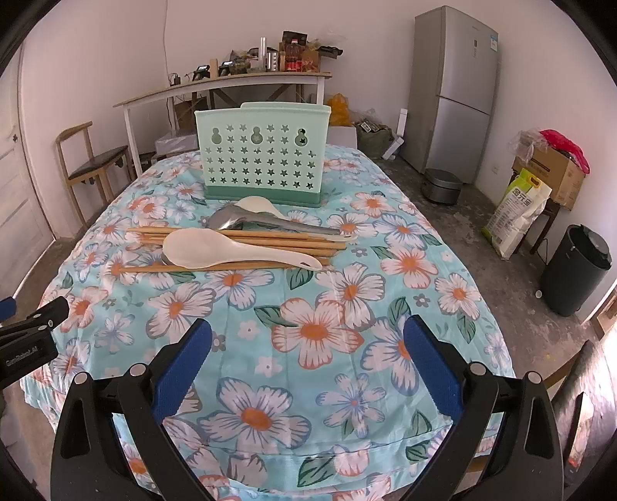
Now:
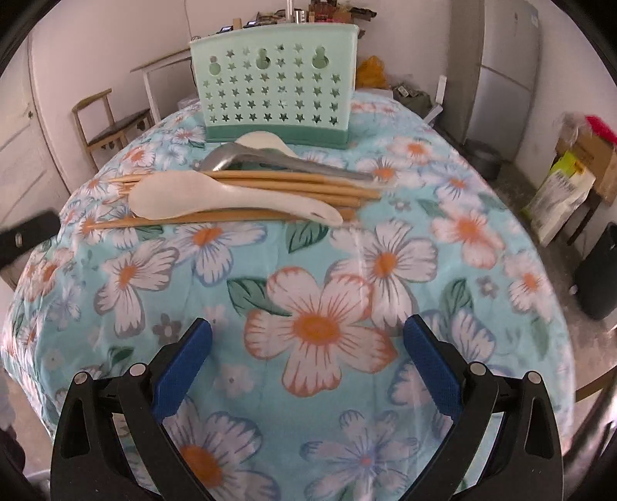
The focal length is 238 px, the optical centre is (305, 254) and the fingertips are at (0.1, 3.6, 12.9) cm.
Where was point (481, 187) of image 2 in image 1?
[421, 230]
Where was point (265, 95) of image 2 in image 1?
[257, 165]
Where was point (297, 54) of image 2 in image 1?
[284, 133]
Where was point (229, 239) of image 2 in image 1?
[250, 282]
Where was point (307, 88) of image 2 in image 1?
[290, 161]
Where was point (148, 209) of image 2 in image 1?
[182, 260]
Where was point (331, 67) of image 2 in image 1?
[309, 145]
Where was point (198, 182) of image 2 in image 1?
[215, 239]
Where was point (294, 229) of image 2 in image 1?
[291, 274]
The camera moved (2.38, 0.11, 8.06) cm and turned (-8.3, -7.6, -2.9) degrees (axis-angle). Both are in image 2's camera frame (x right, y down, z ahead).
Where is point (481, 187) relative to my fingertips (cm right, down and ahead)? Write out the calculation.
In image 1: (421, 230)
Lens distortion: too large to triangulate
Depth by eye ≈ 18.5 cm
Right of the camera ≈ 17.7 cm
Down from the camera ≈ -6.8 cm
Offset = (right, down, depth) - fingertips = (17.7, -6.8, 18.5) - (0.1, 3.6, 12.9) = (17.6, -10.4, 5.6) cm
Would the fingertips close on that exact spot? no
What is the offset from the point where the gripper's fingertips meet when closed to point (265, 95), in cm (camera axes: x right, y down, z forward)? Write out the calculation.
In image 1: (257, 165)
Lens distortion: too large to triangulate
Depth by eye ≈ 21.0 cm
Right of the camera ≈ -4.3 cm
Down from the camera ≈ -17.0 cm
Offset = (right, down, depth) - fingertips = (-4.3, -17.0, 21.0) - (0.1, 3.6, 12.9) = (-4.4, -20.6, 8.1) cm
Would the fingertips close on that exact spot? no
